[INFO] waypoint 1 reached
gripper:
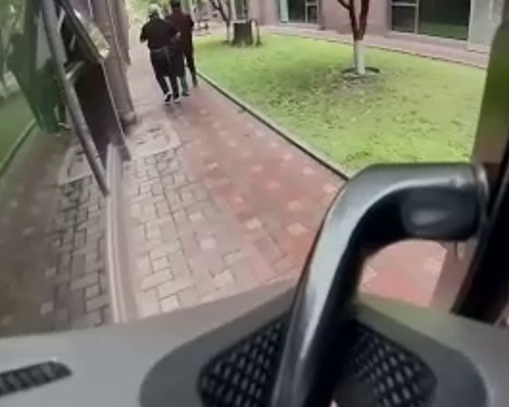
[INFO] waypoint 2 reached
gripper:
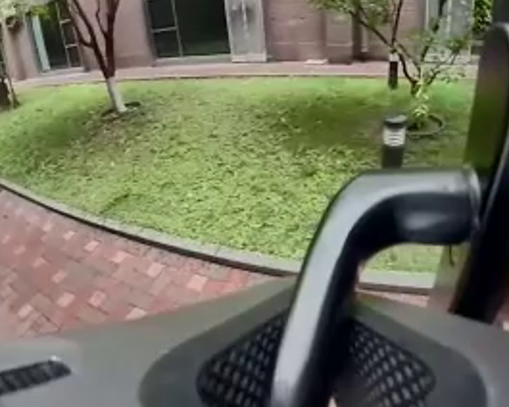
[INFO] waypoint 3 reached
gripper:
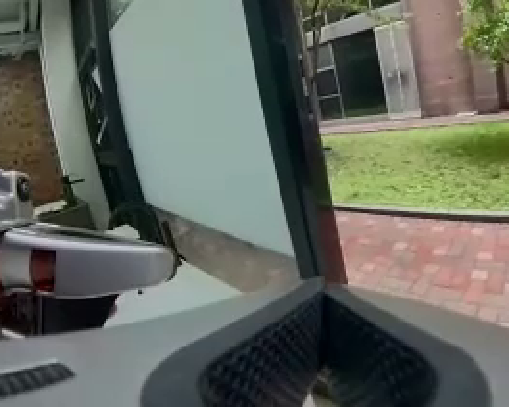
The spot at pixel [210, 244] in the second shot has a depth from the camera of 1.73 metres.
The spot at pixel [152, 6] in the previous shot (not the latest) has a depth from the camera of 6.15 metres.
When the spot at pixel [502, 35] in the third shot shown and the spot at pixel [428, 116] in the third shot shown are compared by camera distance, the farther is the spot at pixel [428, 116] in the third shot shown.
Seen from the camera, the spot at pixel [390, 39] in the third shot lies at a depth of 5.82 metres.
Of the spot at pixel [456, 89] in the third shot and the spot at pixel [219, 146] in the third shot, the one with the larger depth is the spot at pixel [456, 89] in the third shot.
